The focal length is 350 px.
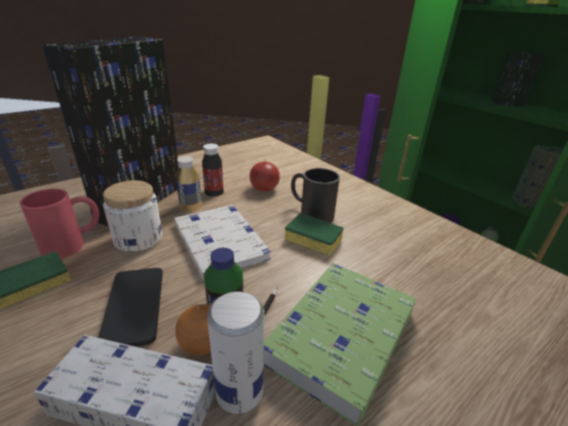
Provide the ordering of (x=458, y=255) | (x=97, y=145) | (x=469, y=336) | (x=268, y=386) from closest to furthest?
(x=268, y=386) → (x=469, y=336) → (x=97, y=145) → (x=458, y=255)

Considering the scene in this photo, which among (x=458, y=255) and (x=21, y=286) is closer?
(x=21, y=286)

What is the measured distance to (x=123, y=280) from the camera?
52.6 cm

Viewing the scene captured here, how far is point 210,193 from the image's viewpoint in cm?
77.4

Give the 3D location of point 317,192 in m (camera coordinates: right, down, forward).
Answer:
(0.063, -0.040, 0.656)

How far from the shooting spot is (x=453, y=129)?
58.60 inches

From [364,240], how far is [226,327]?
411 mm

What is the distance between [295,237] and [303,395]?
28.8cm

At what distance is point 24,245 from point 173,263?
0.887 feet

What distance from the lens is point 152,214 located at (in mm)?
584

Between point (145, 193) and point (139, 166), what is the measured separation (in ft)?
0.417

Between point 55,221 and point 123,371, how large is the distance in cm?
30.5

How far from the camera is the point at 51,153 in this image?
239.8 cm

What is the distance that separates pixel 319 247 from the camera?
2.008 ft

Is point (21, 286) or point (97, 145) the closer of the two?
point (21, 286)

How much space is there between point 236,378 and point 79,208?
561mm

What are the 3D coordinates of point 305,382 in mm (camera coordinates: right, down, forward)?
(25, 191, 389)

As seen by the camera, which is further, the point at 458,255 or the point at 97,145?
the point at 458,255

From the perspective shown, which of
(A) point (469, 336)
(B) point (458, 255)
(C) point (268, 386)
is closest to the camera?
(C) point (268, 386)

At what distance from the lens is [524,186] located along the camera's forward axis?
1.185 meters

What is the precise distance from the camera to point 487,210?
147.6cm

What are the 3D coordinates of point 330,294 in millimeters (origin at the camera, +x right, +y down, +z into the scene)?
(66, 115, 488)

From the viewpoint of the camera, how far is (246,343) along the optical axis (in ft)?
1.024
